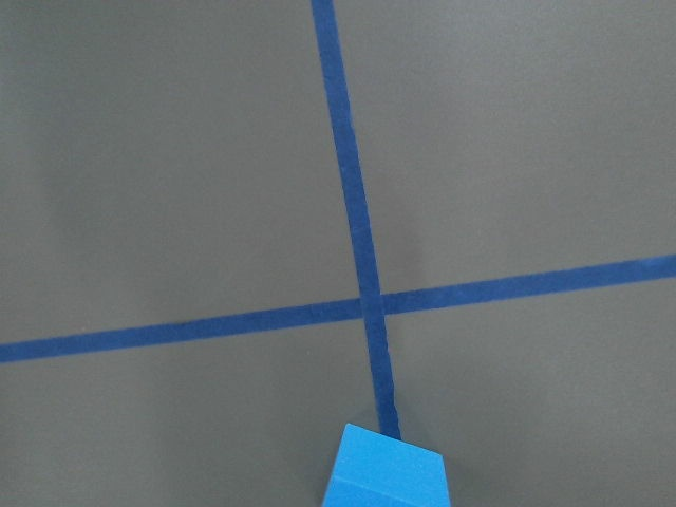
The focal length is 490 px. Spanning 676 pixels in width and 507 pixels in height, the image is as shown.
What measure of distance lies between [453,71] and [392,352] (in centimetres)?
13.2

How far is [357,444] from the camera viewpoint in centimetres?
21.3

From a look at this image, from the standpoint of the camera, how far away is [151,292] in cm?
24.2

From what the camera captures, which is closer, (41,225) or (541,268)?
(541,268)

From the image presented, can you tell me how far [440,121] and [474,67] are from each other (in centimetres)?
2.8

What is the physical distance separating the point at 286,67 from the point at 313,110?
2.3 centimetres

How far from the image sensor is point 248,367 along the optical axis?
0.240m

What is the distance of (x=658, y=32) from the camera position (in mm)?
208

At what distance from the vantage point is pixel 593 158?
8.47 inches

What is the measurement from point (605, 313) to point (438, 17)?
15.3 centimetres

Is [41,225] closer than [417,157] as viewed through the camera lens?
No

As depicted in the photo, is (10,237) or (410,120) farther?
(10,237)

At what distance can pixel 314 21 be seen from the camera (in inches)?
8.76

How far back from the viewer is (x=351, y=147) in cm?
22.6

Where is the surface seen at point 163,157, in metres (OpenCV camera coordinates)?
(-0.085, -0.045, 0.235)

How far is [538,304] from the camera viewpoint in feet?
0.730

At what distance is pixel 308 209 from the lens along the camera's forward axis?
0.755 feet

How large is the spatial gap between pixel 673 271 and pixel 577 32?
114 millimetres

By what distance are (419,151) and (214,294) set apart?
119 mm

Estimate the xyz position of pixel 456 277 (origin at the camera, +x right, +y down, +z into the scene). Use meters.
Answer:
(0.055, 0.012, 0.226)

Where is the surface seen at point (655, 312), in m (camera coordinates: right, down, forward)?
(0.142, 0.027, 0.218)
